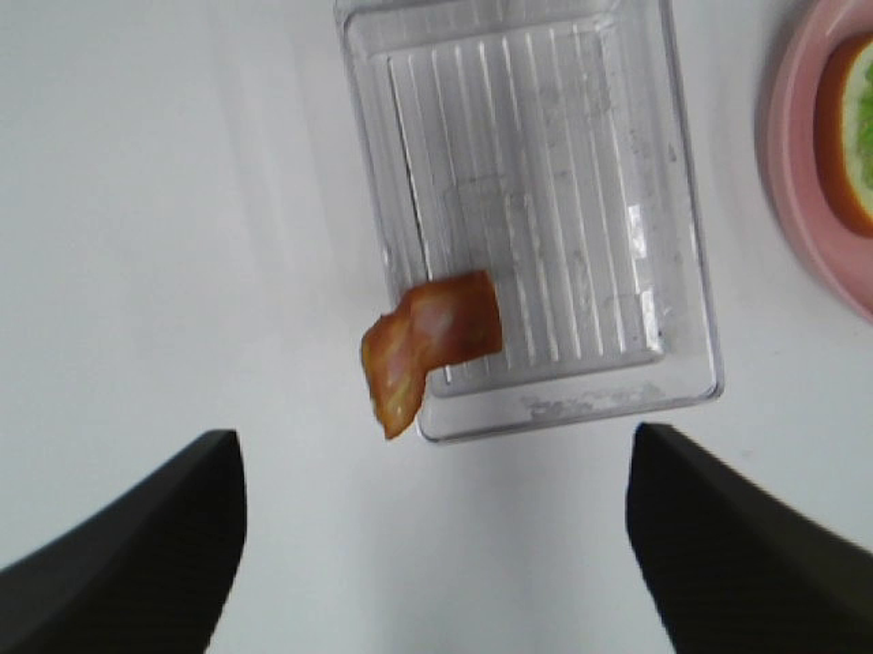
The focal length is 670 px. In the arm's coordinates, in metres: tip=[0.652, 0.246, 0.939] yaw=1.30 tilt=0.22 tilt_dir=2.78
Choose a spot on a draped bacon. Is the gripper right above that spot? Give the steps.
Draped bacon: pixel (430, 335)
Going straight down, the gripper lands at: (417, 306)
Offset right in the picture ≈ 0.007 m
Offset up in the picture ≈ -0.017 m
Picture right, in the arm's axes = (cos(yaw), sin(yaw)) = (cos(1.30), sin(1.30)) = (0.267, 0.964)
Picture up, in the arm's axes = (-sin(yaw), cos(yaw)) = (-0.964, 0.267)
Move = offset right * picture right + offset up * picture up = 0.007 * (0.267, 0.964) + (-0.017) * (-0.964, 0.267) = (0.018, 0.002) m
Goal = tip + move = (0.652, 0.246) + (0.018, 0.002) = (0.670, 0.248) m
Distance to move = sqrt(0.018^2 + 0.002^2) = 0.018 m
Lined up (within 0.02 m)? 0.018 < 0.02, so yes
